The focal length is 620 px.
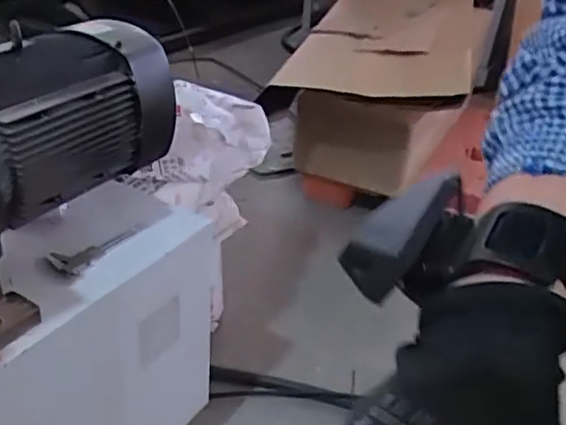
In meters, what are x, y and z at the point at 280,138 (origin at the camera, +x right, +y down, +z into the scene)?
(-0.014, -0.272, 2.363)

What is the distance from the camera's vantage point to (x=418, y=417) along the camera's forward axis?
23.5 cm

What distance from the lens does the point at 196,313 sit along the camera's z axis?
4.780ft

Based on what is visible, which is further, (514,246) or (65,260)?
(65,260)

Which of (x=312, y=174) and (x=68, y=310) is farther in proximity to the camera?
(x=312, y=174)

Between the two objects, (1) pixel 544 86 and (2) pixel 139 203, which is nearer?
(1) pixel 544 86

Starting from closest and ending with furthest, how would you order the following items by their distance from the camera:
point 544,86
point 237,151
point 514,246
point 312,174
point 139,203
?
1. point 514,246
2. point 544,86
3. point 139,203
4. point 237,151
5. point 312,174

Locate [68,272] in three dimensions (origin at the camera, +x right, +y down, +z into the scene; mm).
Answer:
(-296, 82, 836)

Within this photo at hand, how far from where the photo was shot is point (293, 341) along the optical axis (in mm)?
1531

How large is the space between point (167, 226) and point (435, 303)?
2.407ft

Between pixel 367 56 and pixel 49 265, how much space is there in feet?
4.25

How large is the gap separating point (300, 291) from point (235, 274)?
1.993 ft

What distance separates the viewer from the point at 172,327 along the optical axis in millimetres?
1065

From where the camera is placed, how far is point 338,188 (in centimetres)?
211.1

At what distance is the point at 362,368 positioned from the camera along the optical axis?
1.49 metres

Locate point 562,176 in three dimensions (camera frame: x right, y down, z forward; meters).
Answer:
(0.119, -0.015, 0.277)

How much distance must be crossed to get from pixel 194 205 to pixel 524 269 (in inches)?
43.95

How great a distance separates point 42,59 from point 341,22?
1439mm

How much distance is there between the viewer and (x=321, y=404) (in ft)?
4.46

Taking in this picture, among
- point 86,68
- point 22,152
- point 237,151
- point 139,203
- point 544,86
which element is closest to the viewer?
point 544,86

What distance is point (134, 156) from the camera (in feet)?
2.94

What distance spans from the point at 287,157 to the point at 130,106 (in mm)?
1491

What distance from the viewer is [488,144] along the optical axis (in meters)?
0.33
